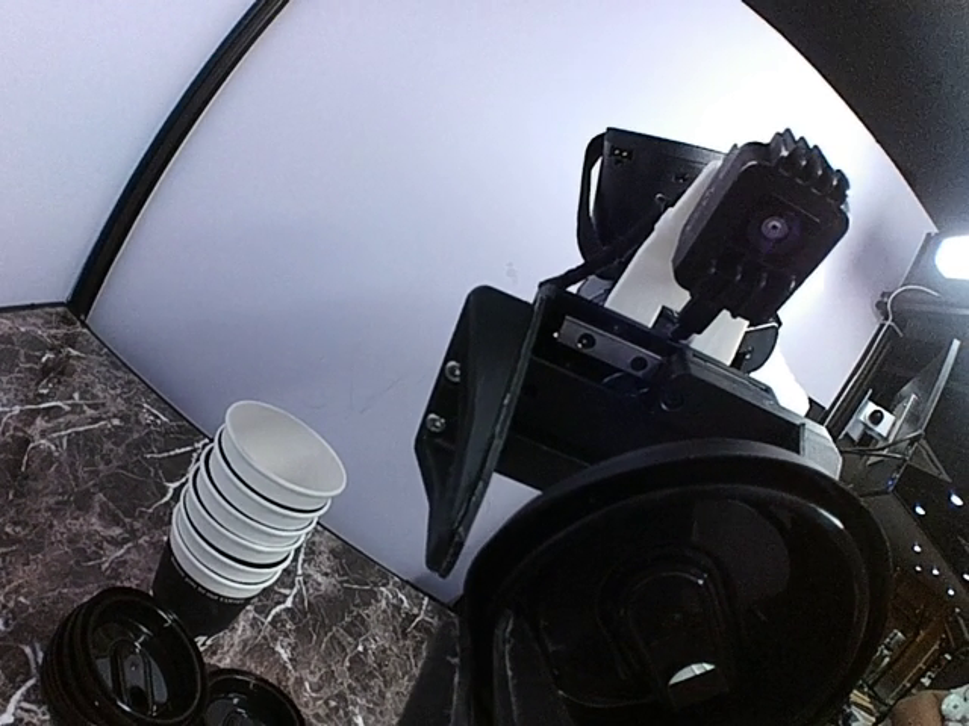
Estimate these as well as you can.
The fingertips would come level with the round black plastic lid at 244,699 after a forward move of 11.5 cm.
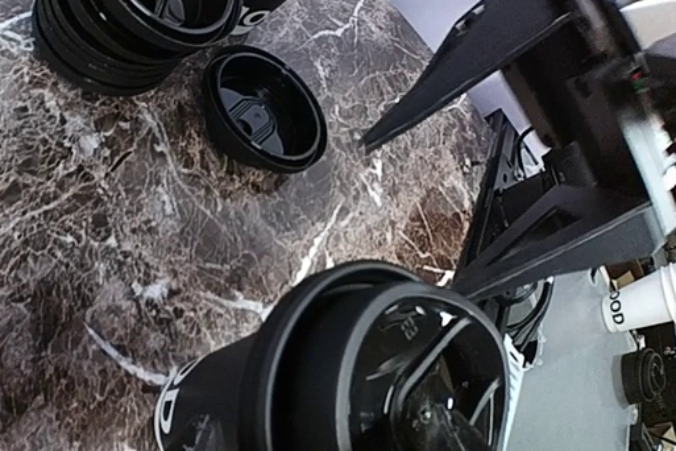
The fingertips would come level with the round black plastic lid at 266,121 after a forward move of 21.3 cm.
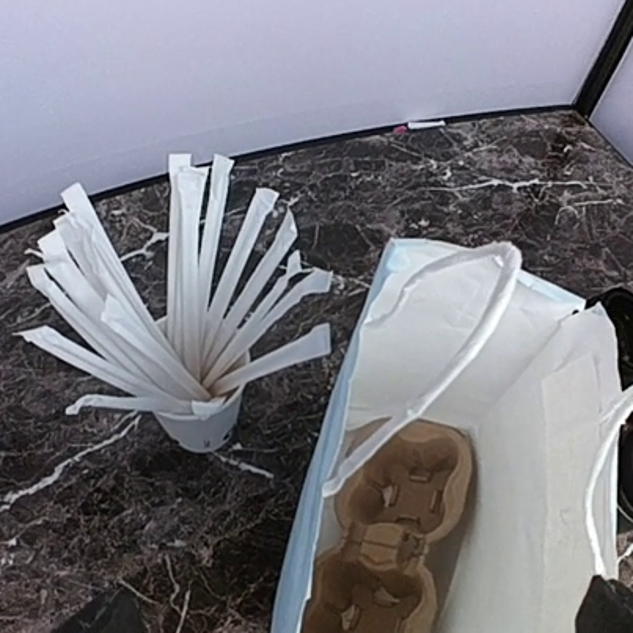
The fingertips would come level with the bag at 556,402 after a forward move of 17.2 cm.
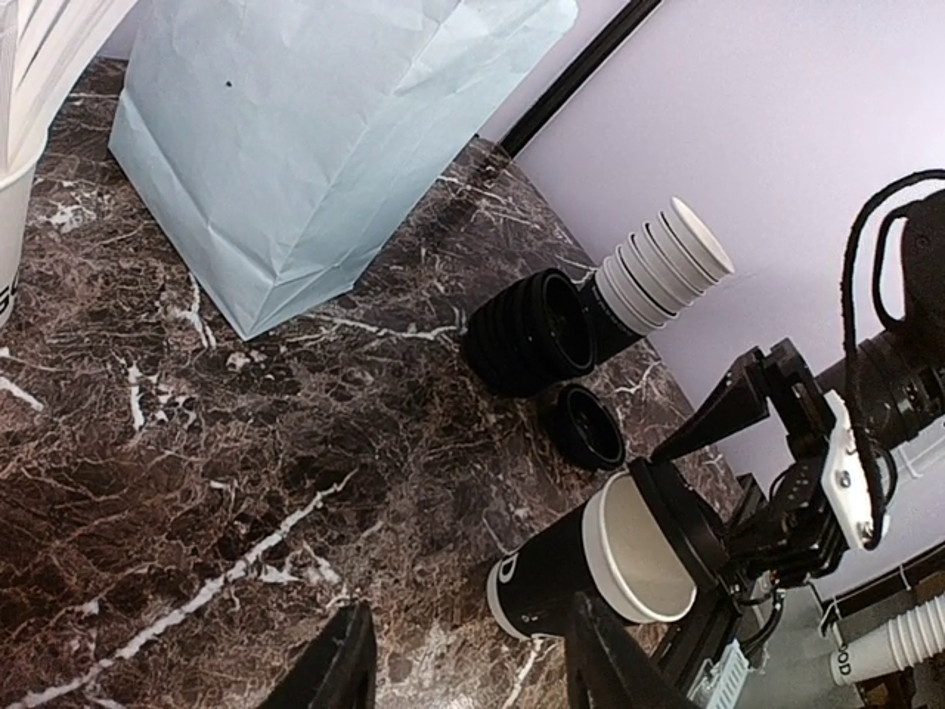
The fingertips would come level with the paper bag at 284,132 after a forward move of 18.2 cm.
